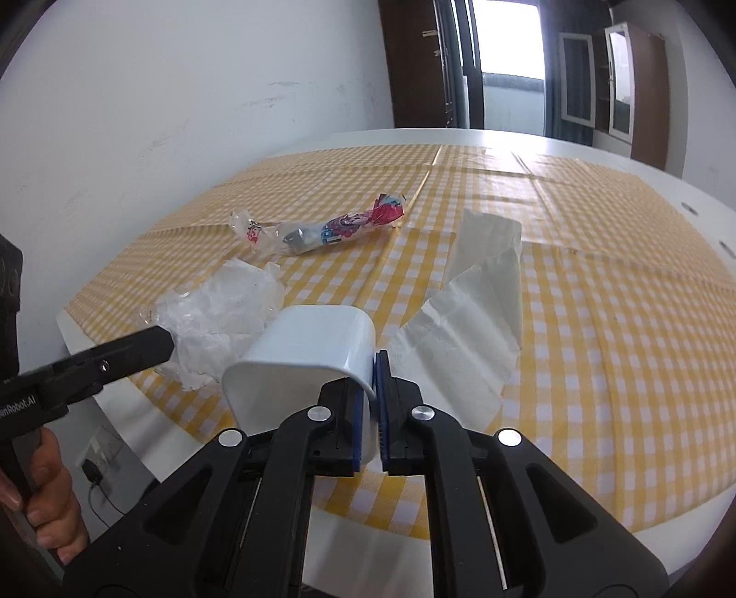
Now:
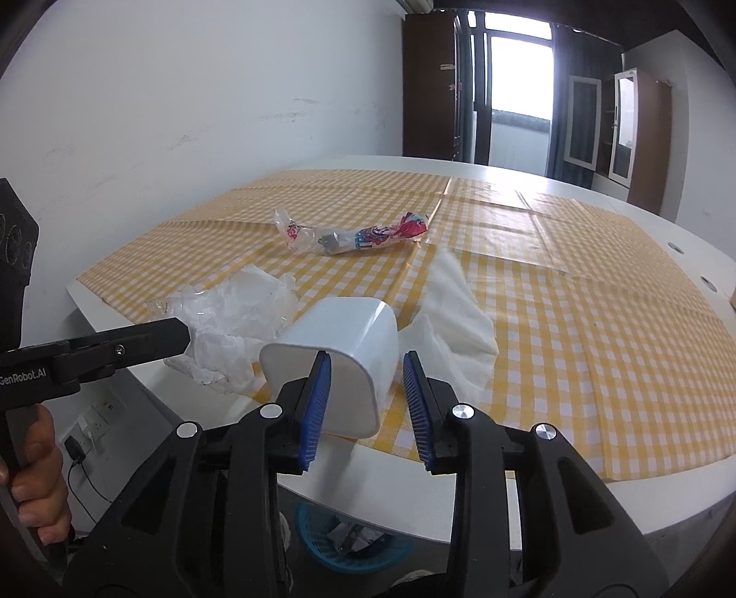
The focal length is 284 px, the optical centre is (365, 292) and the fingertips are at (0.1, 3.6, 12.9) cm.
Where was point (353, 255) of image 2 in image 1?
[321, 253]
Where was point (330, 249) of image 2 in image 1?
[296, 248]
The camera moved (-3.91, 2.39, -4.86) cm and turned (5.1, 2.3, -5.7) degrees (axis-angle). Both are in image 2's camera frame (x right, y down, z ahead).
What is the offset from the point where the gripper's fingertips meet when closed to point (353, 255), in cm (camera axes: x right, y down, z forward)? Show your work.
Match in image 1: (321, 253)
Lens distortion: small
Without the rotation = (321, 253) rotated by (-5.1, -2.3, 5.7) degrees = (313, 274)
Disparity in x = 313 - 353 = -40 px
Pixels from centre = 313 - 365 = -52 px
Depth = (focal length * move right - pixels from centre * move ahead) / disparity = (284 * (-3.91) - (-52) * (-4.86)) / (-40) = (-1110.44 - 252.72) / (-40) = -1363.16 / (-40) = 34.1 cm
Right of the camera = (x - centre x) * depth / focal length = (353 - 365) * 34.1 / 284 = -1.4 cm
Down from the camera = (y - centre y) * depth / focal length = (255 - 292) * 34.1 / 284 = -4.4 cm
From the fingertips = (right, down, depth) - fingertips = (-1.4, -4.4, 34.1) - (0.1, 3.6, 12.9) = (-1.5, -8.0, 21.2) cm
Is that point where the fingertips would close? no
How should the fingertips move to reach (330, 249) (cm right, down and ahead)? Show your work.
Match in image 1: (296, 248)
Lens distortion: small
Without the rotation = (296, 248) rotated by (-5.1, -2.3, 5.7) degrees = (288, 266)
Disparity in x = 288 - 330 = -42 px
Pixels from centre = 288 - 365 = -77 px
Depth = (focal length * move right - pixels from centre * move ahead) / disparity = (284 * (-3.91) - (-77) * (-4.86)) / (-42) = (-1110.44 - 374.22) / (-42) = -1484.66 / (-42) = 35.3 cm
Right of the camera = (x - centre x) * depth / focal length = (330 - 365) * 35.3 / 284 = -4.4 cm
Down from the camera = (y - centre y) * depth / focal length = (249 - 292) * 35.3 / 284 = -5.3 cm
From the fingertips = (right, down, depth) - fingertips = (-4.4, -5.3, 35.3) - (0.1, 3.6, 12.9) = (-4.5, -8.9, 22.4) cm
Is that point where the fingertips would close? no
